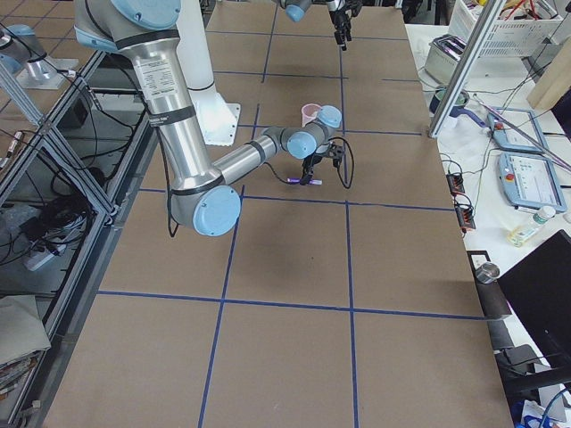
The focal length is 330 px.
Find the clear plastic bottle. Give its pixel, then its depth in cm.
(517, 237), 122.3 cm
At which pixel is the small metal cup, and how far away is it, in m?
(487, 273), 1.088 m
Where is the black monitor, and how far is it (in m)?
(538, 288), 0.854 m
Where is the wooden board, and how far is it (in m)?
(556, 78), 1.588 m
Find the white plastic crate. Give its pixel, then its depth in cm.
(520, 27), 184.6 cm
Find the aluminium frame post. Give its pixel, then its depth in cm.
(467, 66), 115.4 cm
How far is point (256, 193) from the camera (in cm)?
126.2
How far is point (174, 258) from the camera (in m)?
1.11
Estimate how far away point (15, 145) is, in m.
1.43
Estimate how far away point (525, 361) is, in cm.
100.3
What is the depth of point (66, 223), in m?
2.00
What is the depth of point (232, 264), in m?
1.09
